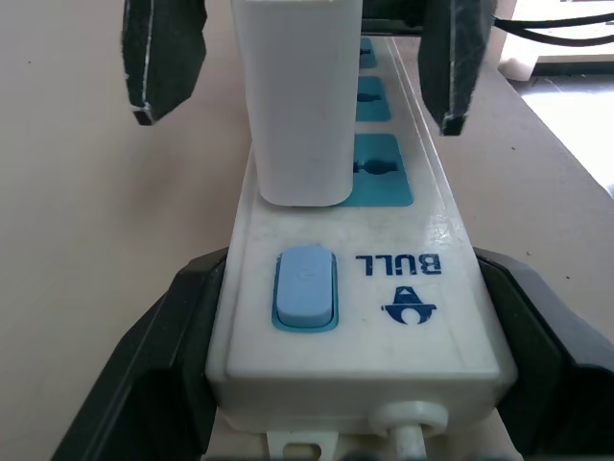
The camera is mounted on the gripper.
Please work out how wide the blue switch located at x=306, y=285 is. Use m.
It's about 0.013 m across.
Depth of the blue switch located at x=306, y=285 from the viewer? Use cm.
Somewhere near 7.5 cm.
